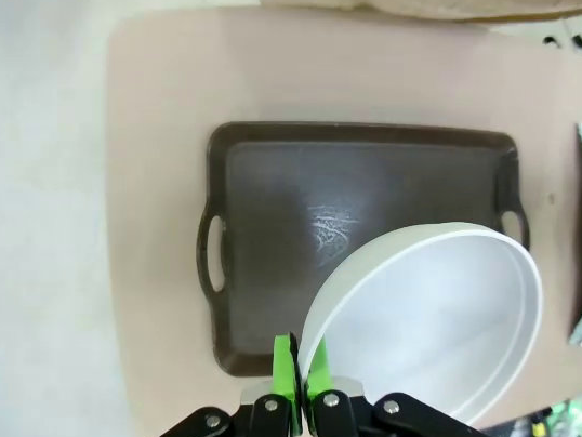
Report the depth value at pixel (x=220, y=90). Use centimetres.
About 43.4 centimetres from the camera.
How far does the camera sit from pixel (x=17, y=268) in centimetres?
I'd estimate 105.3 centimetres.
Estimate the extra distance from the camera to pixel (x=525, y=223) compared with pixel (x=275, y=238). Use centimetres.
Estimated 9.0 centimetres.
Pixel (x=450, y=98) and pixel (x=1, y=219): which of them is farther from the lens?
I'd go with pixel (x=1, y=219).
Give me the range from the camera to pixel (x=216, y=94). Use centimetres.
Approximately 43.3 centimetres.
